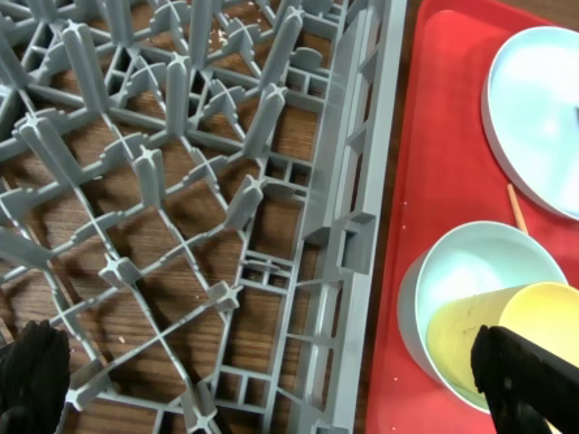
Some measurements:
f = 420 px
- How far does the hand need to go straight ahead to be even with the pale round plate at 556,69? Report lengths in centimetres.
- 34cm from the fingertips.
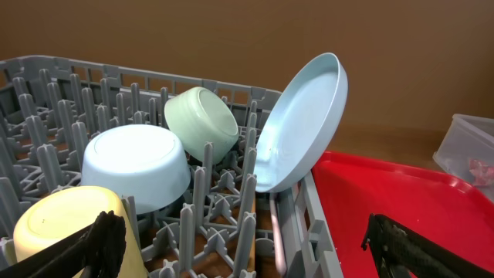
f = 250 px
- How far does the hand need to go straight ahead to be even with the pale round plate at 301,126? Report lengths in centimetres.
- 24cm from the fingertips.
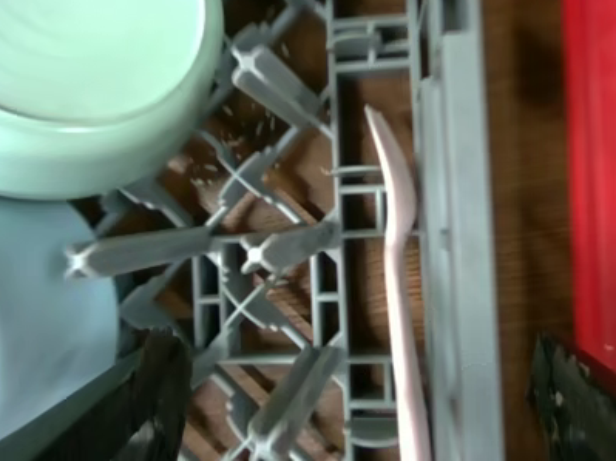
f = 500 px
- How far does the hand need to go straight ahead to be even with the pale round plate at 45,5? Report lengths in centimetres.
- 7cm from the fingertips.
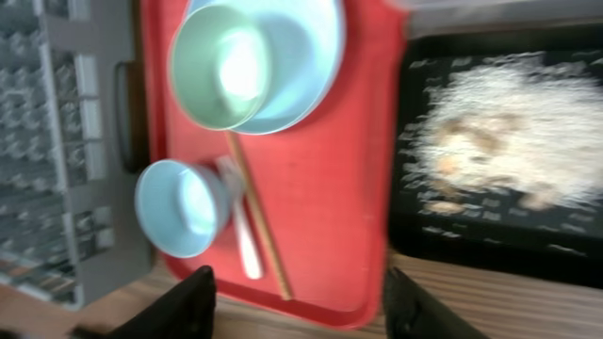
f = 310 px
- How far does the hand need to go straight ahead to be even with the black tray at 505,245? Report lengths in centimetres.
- 15cm from the fingertips.
